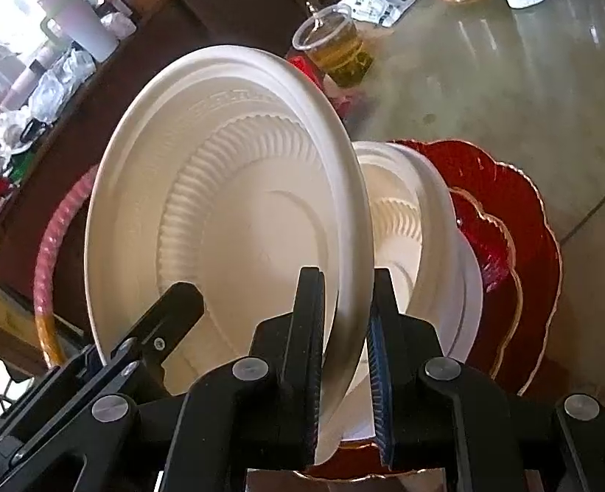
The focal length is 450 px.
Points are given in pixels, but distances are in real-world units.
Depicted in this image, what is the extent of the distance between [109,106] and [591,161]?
1045 mm

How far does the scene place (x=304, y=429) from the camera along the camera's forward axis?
0.241 ft

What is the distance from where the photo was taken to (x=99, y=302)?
180 millimetres

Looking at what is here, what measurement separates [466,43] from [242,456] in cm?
42.5

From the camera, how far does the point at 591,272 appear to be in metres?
0.230

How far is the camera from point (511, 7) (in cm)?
36.0

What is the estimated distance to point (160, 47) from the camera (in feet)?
3.559

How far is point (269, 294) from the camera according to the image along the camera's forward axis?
0.598 feet

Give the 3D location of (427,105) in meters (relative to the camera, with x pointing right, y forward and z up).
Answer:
(0.112, 0.381, 0.124)

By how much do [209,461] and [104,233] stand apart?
0.478ft

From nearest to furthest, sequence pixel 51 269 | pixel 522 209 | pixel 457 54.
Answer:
pixel 522 209 → pixel 457 54 → pixel 51 269

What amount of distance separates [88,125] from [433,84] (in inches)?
34.56

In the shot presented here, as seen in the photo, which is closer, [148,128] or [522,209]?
[148,128]

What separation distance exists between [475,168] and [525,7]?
23.9 centimetres

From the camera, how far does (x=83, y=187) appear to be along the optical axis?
95.5 centimetres

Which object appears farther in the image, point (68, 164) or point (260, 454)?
point (68, 164)

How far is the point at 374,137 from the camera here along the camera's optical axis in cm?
40.2

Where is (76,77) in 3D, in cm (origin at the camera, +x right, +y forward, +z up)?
(-57.5, 97.8, 39.3)

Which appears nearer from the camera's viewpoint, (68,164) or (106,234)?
(106,234)

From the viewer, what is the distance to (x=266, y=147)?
0.567 feet

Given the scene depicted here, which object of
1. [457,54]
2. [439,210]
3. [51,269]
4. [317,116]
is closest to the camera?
[317,116]

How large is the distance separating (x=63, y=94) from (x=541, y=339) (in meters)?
1.120

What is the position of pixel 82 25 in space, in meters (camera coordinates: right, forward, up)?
(-0.580, 0.964, 0.534)
